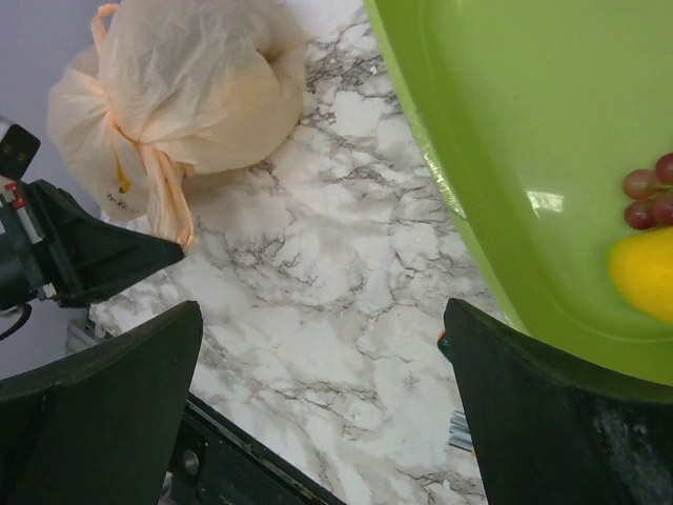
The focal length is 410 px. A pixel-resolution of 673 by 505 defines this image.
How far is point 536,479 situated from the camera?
8.0 cm

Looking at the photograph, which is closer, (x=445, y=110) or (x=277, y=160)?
(x=445, y=110)

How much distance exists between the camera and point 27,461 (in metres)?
0.066

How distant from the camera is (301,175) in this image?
0.418m

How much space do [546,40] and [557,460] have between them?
0.992ft

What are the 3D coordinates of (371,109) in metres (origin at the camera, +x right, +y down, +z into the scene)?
(0.029, -0.130, 0.370)

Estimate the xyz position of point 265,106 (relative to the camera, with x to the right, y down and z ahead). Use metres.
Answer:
(-0.066, -0.133, 0.370)

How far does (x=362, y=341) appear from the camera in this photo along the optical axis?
378mm

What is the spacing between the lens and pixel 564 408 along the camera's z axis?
0.070 metres

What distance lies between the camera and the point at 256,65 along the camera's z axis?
347 mm

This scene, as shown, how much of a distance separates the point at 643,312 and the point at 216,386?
433mm

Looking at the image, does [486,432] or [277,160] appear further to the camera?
[277,160]

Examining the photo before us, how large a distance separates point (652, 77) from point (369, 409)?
32.4 centimetres

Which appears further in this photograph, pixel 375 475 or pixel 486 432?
pixel 375 475

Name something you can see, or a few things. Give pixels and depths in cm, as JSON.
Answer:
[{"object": "yellow fruit", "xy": [644, 287], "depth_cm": 22.3}]

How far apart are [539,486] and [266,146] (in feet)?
1.215

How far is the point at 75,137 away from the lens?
1.156 feet

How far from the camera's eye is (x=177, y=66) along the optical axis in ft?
1.054
